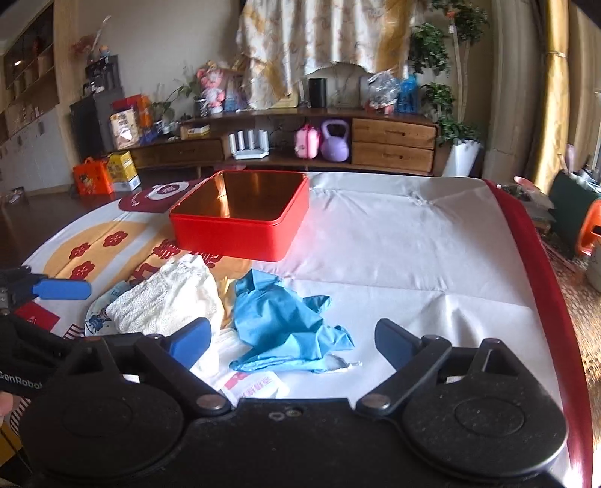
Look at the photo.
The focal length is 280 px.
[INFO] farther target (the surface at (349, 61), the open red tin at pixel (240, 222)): surface at (349, 61)
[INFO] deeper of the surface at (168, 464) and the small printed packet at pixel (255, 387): small printed packet at pixel (255, 387)
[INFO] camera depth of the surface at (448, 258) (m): 0.362
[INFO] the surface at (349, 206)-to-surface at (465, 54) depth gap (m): 0.609
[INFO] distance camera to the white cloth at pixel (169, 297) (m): 0.234
